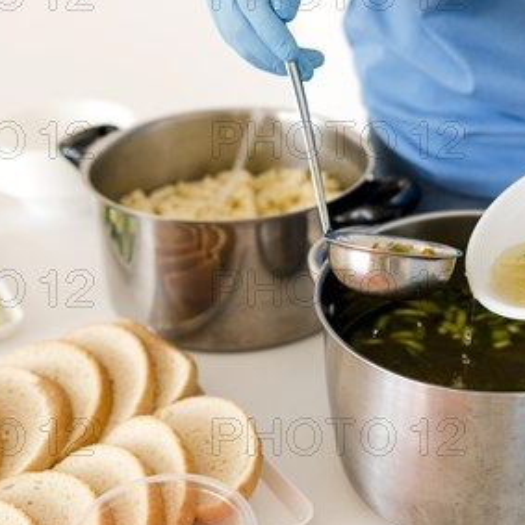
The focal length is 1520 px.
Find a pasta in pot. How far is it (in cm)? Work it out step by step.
Location: (232, 195)
Opposite edges: (121, 203), (342, 186)
Size in the image = sqrt((342 - 121)**2 + (203 - 186)**2) = 222 px
Real size ~ 18.9 cm
Depth = focal length * real size / size in the image = 1520 * 18.9 / 222 = 129.4 cm
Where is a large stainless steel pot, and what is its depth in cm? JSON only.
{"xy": [499, 435], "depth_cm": 89.8}
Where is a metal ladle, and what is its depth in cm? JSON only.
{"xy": [349, 247], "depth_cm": 100.4}
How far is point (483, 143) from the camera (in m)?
1.25
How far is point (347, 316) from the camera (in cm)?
107.2
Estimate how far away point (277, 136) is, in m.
1.34
